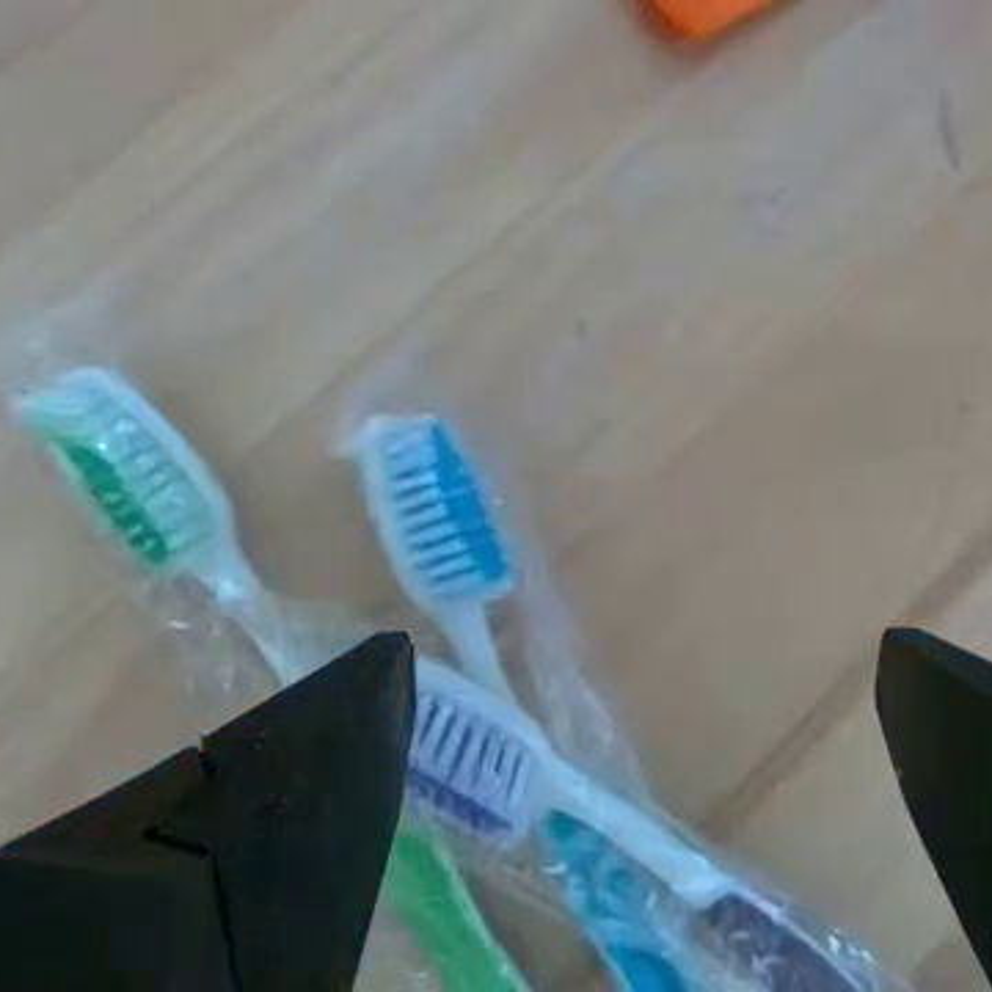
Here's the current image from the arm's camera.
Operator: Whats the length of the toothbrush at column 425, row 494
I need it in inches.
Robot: 1.8
